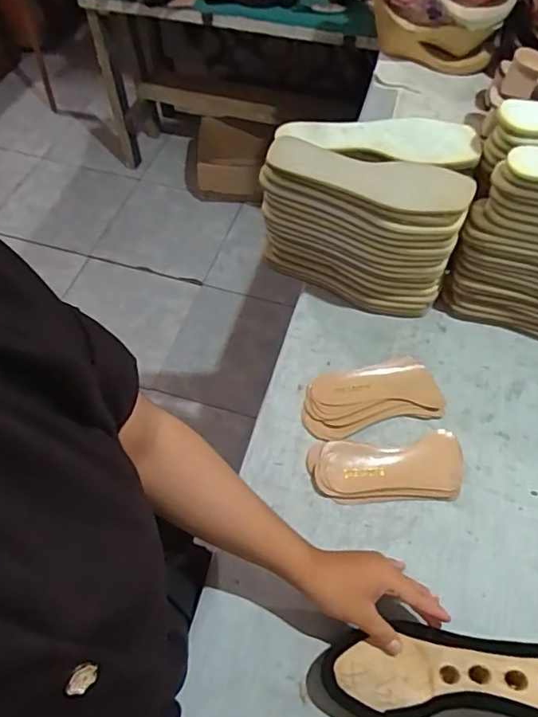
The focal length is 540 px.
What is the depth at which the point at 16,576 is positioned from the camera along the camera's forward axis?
0.232 meters

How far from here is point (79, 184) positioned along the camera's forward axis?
79.76 inches

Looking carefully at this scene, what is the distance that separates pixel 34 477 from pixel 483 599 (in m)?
0.497

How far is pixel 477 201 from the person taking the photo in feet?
2.157

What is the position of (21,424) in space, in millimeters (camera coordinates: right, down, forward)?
(-111, 29, 246)

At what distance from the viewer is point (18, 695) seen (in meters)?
0.226

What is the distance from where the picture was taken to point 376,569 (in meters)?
0.503

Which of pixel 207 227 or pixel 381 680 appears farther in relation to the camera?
pixel 207 227

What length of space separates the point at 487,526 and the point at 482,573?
52 millimetres

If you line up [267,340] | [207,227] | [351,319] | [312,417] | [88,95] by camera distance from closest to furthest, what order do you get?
1. [312,417]
2. [351,319]
3. [267,340]
4. [207,227]
5. [88,95]

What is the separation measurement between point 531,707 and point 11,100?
2.464m

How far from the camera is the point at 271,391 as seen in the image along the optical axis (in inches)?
26.93

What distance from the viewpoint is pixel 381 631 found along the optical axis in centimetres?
50.3

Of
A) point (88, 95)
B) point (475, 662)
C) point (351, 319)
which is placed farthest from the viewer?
point (88, 95)

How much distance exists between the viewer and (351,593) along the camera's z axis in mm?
493

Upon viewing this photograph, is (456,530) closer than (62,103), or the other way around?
(456,530)

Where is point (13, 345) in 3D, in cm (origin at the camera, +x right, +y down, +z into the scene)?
(-11.0, -0.6, 23.6)

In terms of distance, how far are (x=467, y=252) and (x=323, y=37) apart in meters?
1.140

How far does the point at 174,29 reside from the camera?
2.208 m

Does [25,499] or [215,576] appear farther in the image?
[215,576]

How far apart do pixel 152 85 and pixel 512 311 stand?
1.613 metres

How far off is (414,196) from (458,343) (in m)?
0.229

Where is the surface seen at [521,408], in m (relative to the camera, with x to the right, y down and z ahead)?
(0.323, 0.063, 0.692)
